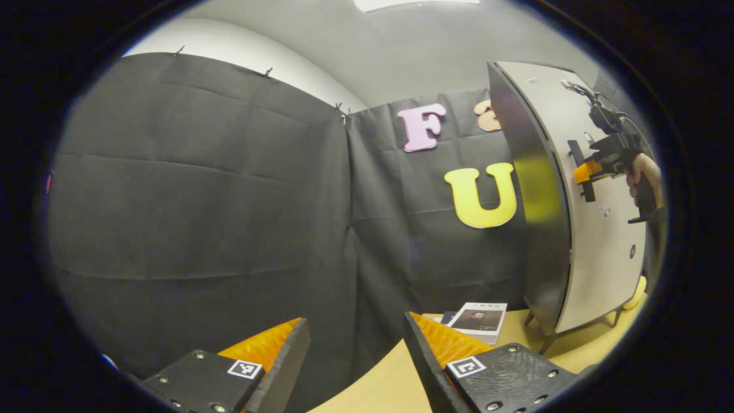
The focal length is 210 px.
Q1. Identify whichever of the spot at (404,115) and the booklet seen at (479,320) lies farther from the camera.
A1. the spot at (404,115)

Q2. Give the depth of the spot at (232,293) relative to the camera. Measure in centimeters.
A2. 49.4 cm

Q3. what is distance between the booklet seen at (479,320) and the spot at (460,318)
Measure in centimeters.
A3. 7.4 cm

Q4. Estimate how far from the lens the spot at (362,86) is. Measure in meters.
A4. 2.497 m

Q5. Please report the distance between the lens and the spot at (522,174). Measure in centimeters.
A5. 56.5 cm

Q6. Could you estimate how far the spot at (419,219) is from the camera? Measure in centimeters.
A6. 100.0 cm

